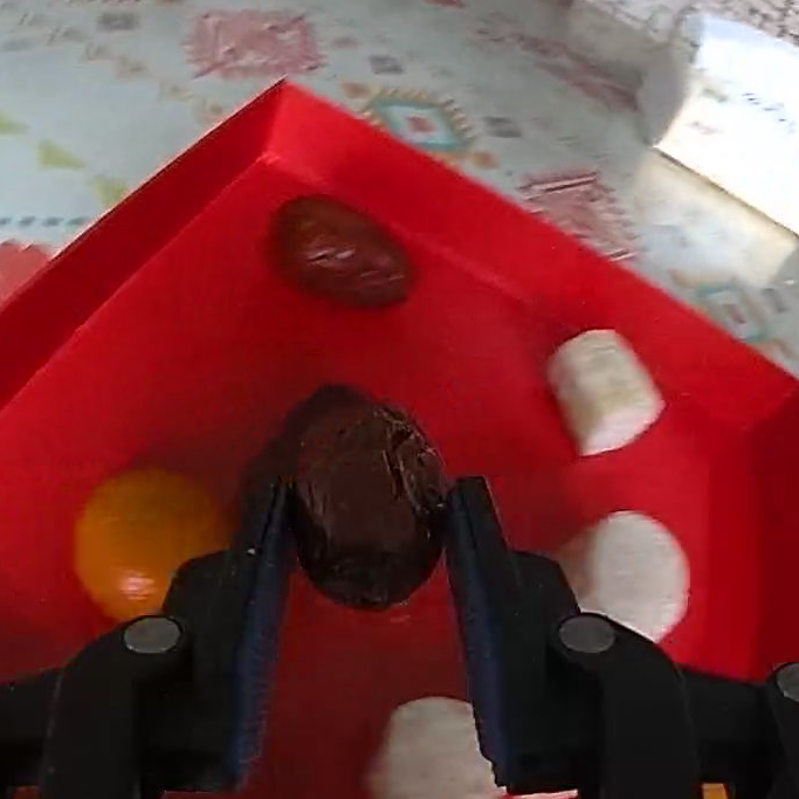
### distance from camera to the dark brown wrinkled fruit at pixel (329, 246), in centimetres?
21.2 centimetres.

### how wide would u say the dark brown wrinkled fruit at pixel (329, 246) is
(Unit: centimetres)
2.8 centimetres.

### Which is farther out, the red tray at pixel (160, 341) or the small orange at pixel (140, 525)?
The red tray.

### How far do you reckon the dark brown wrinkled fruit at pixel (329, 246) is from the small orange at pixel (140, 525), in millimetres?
107 millimetres.

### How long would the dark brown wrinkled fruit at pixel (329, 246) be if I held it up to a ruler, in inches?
1.8 inches.

